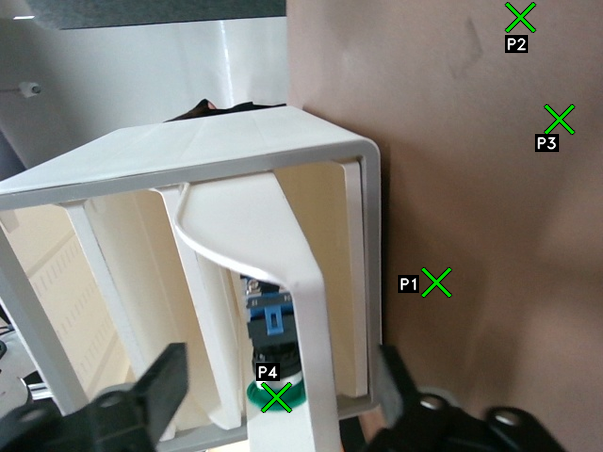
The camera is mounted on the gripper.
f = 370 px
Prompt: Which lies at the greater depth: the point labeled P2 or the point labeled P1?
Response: The point labeled P1

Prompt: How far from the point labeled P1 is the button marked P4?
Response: Approx. 13.8cm

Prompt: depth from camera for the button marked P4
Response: Approx. 25.9cm

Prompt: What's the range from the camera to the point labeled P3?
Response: Approx. 12.5cm

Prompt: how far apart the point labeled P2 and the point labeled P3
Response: Approx. 4.3cm

